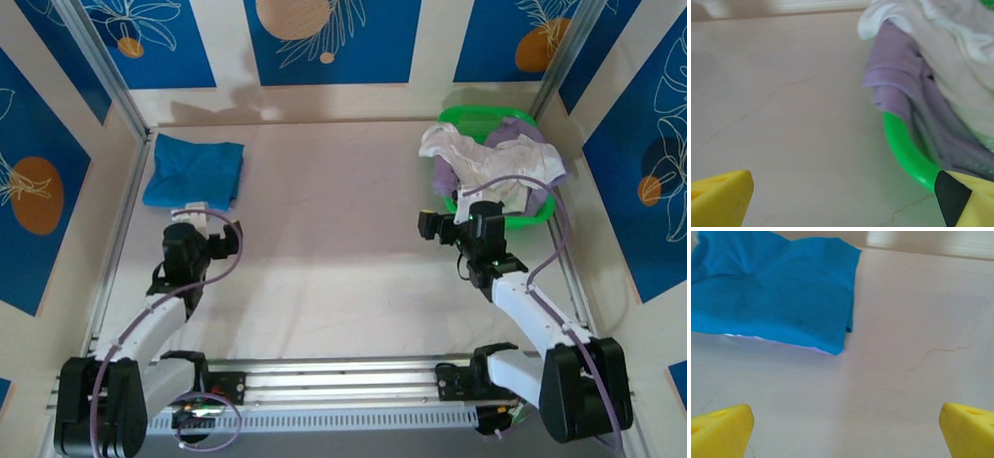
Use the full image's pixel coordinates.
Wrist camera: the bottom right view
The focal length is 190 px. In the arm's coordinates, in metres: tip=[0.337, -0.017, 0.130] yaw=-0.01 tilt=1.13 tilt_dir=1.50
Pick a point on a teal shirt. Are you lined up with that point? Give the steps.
Teal shirt: at (776, 293)
Going straight down, the gripper lands at: (833, 452)
Error right in the picture ~ -0.079 m
Error up in the picture ~ 0.166 m
Picture right, in the arm's axes = (cos(yaw), sin(yaw)) = (cos(-0.01), sin(-0.01)) = (1.000, -0.010)
Picture up, in the arm's axes = (-sin(yaw), cos(yaw)) = (0.010, 1.000)
Move = error right * picture right + error up * picture up = -0.079 * (1.000, -0.010) + 0.166 * (0.010, 1.000) = (-0.077, 0.167) m
New position = tip + move = (0.337, -0.017) + (-0.077, 0.167) = (0.260, 0.150) m
Distance to move = sqrt((-0.077)**2 + 0.167**2) = 0.184 m
Lined up (within 0.02 m)? 0.184 >= 0.02, so no
